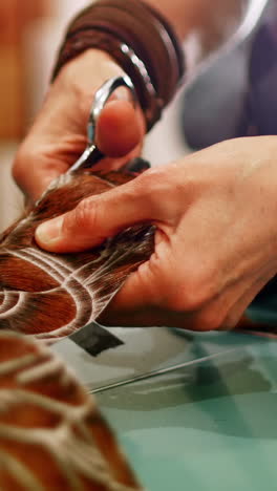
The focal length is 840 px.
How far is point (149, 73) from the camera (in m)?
0.58
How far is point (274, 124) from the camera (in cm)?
57.6
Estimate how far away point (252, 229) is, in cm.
45.1
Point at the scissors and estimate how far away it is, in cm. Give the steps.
Pixel: (93, 116)
Edges: (73, 171), (119, 77)
Span in pixels = √((119 - 73)² + (171 - 77)²) = 105 px
Real span ≈ 6.5 cm
Distance = focal length · real span / span in pixels = 840 · 6.5 / 105 = 52.0 cm
